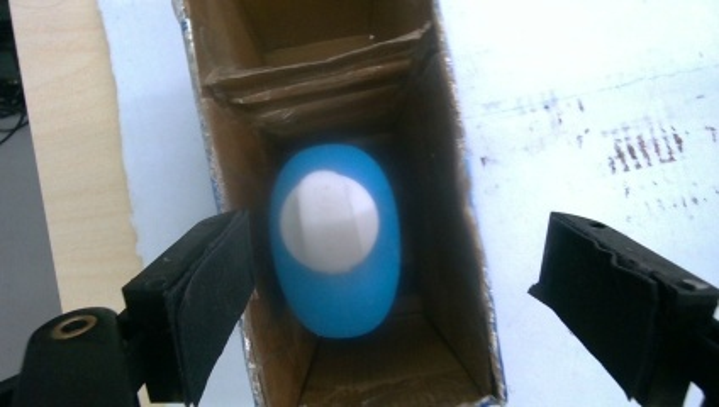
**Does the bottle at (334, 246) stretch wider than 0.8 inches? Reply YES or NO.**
YES.

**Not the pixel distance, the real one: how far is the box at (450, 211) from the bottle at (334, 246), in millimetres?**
That's roughly 63 millimetres.

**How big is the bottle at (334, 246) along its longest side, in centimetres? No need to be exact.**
My estimate is 8 centimetres.

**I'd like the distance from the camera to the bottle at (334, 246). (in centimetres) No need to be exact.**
Roughly 14 centimetres.

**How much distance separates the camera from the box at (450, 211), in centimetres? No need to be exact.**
That's 17 centimetres.

